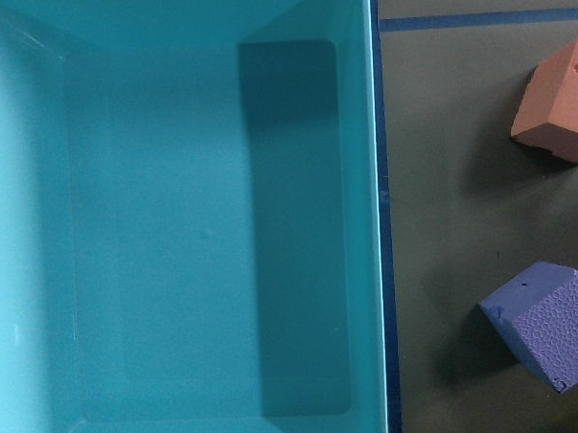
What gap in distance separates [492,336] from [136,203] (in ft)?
0.998

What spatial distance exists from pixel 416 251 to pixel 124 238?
23.5 cm

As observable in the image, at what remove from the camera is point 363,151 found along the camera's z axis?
0.893ft

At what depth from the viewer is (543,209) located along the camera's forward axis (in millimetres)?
351

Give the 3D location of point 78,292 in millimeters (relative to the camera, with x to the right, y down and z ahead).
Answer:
(-170, 62, 362)

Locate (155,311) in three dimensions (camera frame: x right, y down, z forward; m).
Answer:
(-0.107, 0.077, 0.361)

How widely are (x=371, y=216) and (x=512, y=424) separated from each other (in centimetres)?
23.4

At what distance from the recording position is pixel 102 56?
14.12 inches

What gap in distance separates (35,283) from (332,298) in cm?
22.1

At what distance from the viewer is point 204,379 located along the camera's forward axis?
361 mm

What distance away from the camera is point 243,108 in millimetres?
356

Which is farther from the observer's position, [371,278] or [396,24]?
[396,24]

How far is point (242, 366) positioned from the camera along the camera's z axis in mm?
359

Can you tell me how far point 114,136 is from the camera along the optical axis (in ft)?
1.179

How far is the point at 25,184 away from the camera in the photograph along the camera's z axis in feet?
1.049

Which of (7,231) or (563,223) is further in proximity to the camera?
(563,223)

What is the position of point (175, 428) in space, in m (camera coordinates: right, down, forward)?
(-0.090, 0.168, 0.354)

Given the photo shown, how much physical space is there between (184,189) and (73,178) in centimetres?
9.0

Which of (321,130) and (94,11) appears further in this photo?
(321,130)

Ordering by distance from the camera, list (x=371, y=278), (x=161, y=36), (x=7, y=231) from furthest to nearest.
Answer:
1. (x=161, y=36)
2. (x=7, y=231)
3. (x=371, y=278)

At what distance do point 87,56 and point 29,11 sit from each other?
62 millimetres

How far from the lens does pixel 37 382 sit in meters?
0.324

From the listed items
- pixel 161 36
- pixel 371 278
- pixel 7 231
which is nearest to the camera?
pixel 371 278
